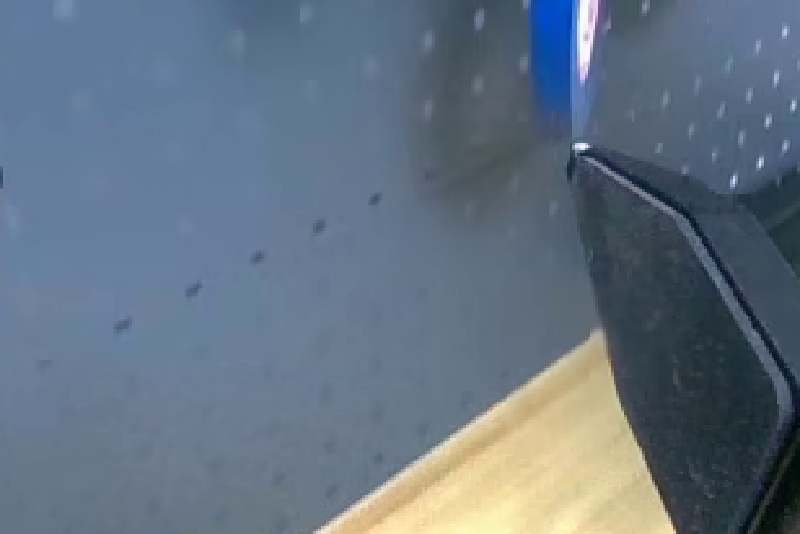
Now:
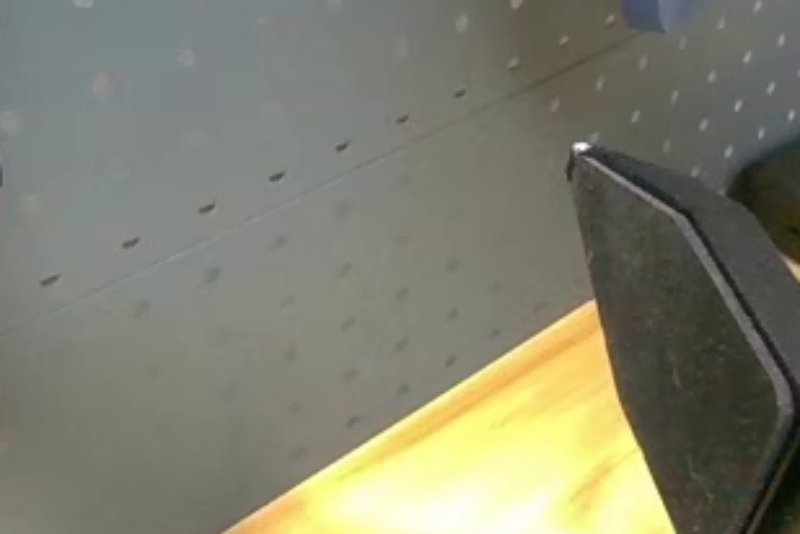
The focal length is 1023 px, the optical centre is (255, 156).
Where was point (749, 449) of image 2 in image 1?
on the gripper
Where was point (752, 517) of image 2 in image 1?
on the gripper
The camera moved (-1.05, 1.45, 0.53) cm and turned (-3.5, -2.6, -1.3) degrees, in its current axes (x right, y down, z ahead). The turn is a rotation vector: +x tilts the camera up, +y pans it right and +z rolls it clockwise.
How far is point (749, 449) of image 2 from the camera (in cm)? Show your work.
Match in image 1: it moves with the camera, so can't triangulate
Depth ~ 8.7 cm
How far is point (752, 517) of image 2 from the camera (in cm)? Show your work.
Match in image 1: it moves with the camera, so can't triangulate
Depth ~ 8.8 cm
